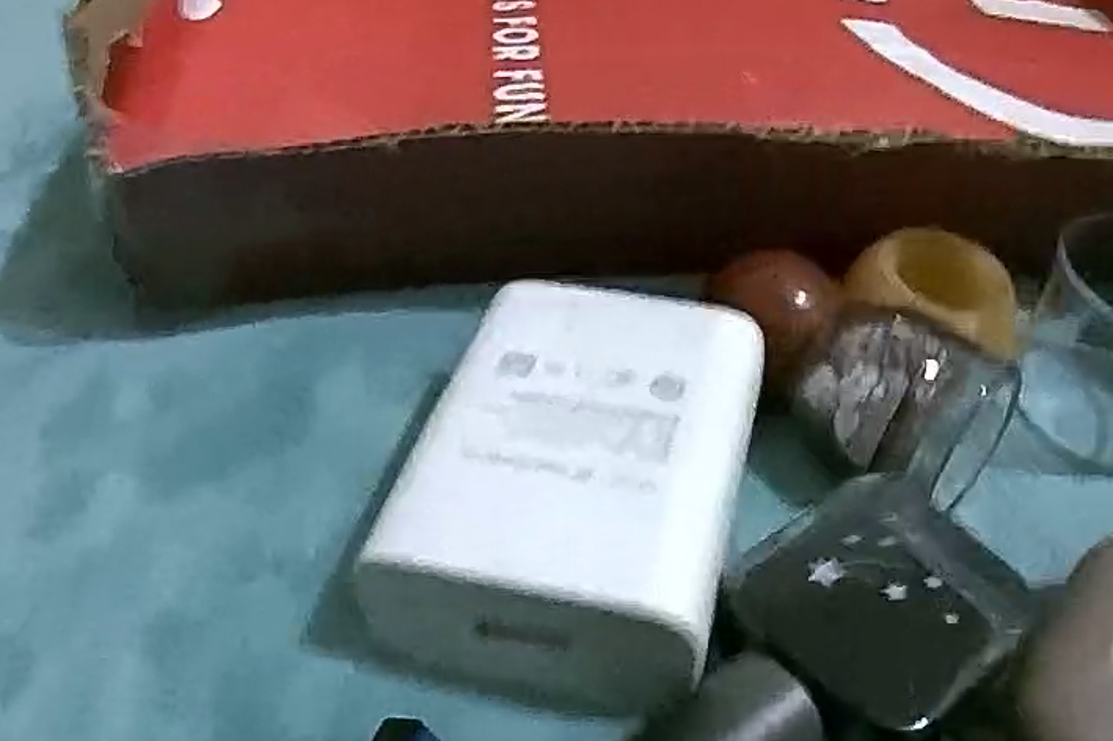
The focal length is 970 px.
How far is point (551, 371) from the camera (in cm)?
13.7
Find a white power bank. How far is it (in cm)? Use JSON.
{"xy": [553, 531], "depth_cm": 11.8}
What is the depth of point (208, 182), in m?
0.144
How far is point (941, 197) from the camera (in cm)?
17.1
